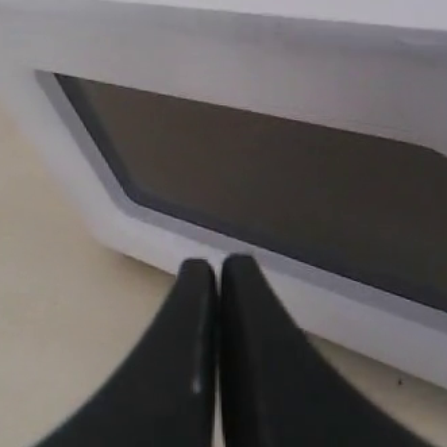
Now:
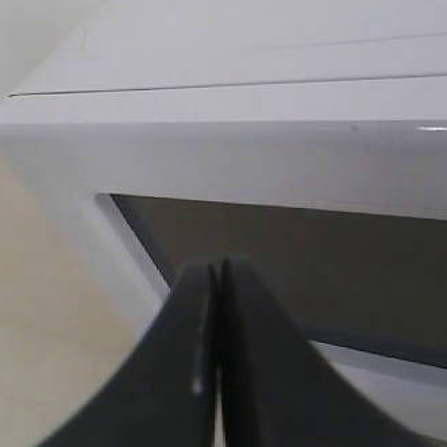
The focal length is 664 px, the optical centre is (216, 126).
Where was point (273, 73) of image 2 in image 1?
out of view
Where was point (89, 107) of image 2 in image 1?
out of view
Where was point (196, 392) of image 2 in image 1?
on the gripper
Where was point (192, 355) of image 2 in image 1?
on the gripper
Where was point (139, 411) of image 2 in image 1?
on the gripper
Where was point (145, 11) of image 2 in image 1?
out of view
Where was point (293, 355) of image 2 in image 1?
on the gripper
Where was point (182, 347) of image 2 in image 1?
on the gripper
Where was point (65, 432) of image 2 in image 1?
on the gripper
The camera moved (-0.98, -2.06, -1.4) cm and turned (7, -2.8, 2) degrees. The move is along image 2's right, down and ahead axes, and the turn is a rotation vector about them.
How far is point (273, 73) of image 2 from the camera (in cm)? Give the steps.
Same point in image 1: out of view, so can't triangulate
Estimated depth: about 30.2 cm
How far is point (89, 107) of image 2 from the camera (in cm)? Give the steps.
Same point in image 1: out of view, so can't triangulate
Estimated depth: about 34.0 cm
